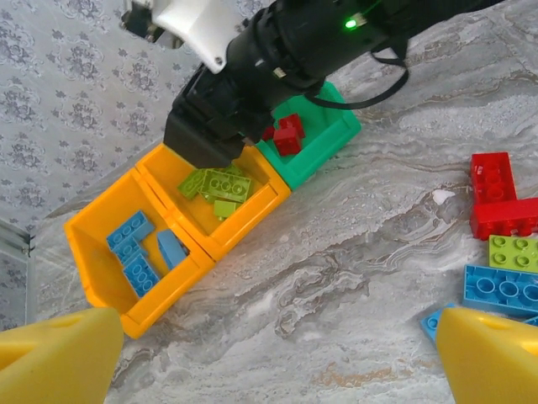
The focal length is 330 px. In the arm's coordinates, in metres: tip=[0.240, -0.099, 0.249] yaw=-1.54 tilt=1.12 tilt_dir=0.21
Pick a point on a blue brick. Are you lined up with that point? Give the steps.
Blue brick: at (137, 227)
Where the gripper would land if lowered vertically: below the image
Offset right in the image: about -0.284 m
Offset up in the image: about 0.219 m
Image right, in the arm's axes = (cos(yaw), sin(yaw)) = (cos(-1.54), sin(-1.54)) = (0.031, -1.000)
Image up, in the arm's axes = (-sin(yaw), cos(yaw)) = (1.000, 0.031)
Move = offset right * image right + offset up * image up = -0.284 * (0.031, -1.000) + 0.219 * (1.000, 0.031) = (0.210, 0.291) m
Target = tip + move = (0.240, -0.099) + (0.210, 0.291) = (0.450, 0.192) m
Distance to move = sqrt(0.210^2 + 0.291^2) = 0.359 m
Lined up (within 0.02 m)? 0.359 >= 0.02, so no
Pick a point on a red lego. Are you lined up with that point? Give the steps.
Red lego: at (287, 139)
Where the gripper would land if lowered vertically: below the image
Offset right in the image: about -0.059 m
Offset up in the image: about 0.301 m
Image right, in the arm's axes = (cos(yaw), sin(yaw)) = (cos(-1.54), sin(-1.54)) = (0.031, -1.000)
Image up, in the arm's axes = (-sin(yaw), cos(yaw)) = (1.000, 0.031)
Move = offset right * image right + offset up * image up = -0.059 * (0.031, -1.000) + 0.301 * (1.000, 0.031) = (0.299, 0.068) m
Target = tip + move = (0.240, -0.099) + (0.299, 0.068) = (0.539, -0.031) m
Distance to move = sqrt(0.299^2 + 0.068^2) = 0.307 m
Lined up (within 0.02 m)? 0.307 >= 0.02, so no
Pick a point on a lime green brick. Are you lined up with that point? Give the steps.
Lime green brick: at (510, 252)
Where the gripper would land if lowered vertically: below the image
Offset right in the image: about 0.133 m
Offset up in the image: about 0.107 m
Image right, in the arm's axes = (cos(yaw), sin(yaw)) = (cos(-1.54), sin(-1.54)) = (0.031, -1.000)
Image up, in the arm's axes = (-sin(yaw), cos(yaw)) = (1.000, 0.031)
Move = offset right * image right + offset up * image up = 0.133 * (0.031, -1.000) + 0.107 * (1.000, 0.031) = (0.111, -0.130) m
Target = tip + move = (0.240, -0.099) + (0.111, -0.130) = (0.351, -0.229) m
Distance to move = sqrt(0.111^2 + (-0.130)^2) = 0.171 m
Lined up (within 0.02 m)? 0.171 >= 0.02, so no
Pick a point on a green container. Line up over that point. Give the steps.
Green container: at (328, 130)
Where the gripper would land if lowered vertically: below the image
Offset right in the image: about -0.002 m
Offset up in the image: about 0.282 m
Image right, in the arm's axes = (cos(yaw), sin(yaw)) = (cos(-1.54), sin(-1.54)) = (0.031, -1.000)
Image up, in the arm's axes = (-sin(yaw), cos(yaw)) = (1.000, 0.031)
Move = offset right * image right + offset up * image up = -0.002 * (0.031, -1.000) + 0.282 * (1.000, 0.031) = (0.282, 0.011) m
Target = tip + move = (0.240, -0.099) + (0.282, 0.011) = (0.522, -0.088) m
Distance to move = sqrt(0.282^2 + 0.011^2) = 0.282 m
Lined up to begin with (within 0.02 m)? 0.282 >= 0.02, so no
